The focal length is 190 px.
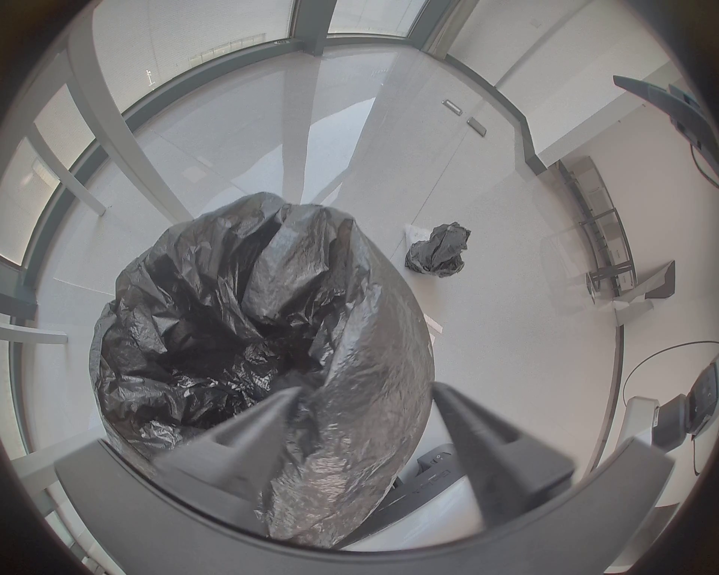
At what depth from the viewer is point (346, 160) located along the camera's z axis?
435 mm

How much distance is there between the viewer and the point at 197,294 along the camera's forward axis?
0.323 ft

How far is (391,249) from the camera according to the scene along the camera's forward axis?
1.376 feet

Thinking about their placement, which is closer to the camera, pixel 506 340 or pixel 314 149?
pixel 314 149

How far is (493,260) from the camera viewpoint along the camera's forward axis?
52.9cm

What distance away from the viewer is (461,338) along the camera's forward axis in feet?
1.436

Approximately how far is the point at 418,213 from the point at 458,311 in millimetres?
266

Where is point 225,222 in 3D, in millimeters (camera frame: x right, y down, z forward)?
(-81, -39, 97)

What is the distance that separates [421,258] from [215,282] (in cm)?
32.1

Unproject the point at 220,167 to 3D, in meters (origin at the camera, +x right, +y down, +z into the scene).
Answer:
(-0.320, -0.276, 0.337)

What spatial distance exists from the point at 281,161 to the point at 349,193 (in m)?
0.181

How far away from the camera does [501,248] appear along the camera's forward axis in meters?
0.556

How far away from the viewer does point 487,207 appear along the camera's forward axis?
1.886 feet

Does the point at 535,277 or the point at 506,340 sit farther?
the point at 535,277

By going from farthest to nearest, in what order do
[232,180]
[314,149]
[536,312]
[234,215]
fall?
[536,312] → [314,149] → [232,180] → [234,215]

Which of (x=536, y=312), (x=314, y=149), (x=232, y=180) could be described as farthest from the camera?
(x=536, y=312)

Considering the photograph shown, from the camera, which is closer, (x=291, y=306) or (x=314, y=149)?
(x=291, y=306)

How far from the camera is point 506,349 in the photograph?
487mm

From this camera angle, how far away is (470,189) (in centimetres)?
56.3

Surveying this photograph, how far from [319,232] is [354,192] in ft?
1.197

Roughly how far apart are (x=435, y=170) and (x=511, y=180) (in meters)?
0.546

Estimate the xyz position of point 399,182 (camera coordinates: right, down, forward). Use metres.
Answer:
(0.102, -0.280, 0.468)

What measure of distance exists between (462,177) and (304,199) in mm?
541
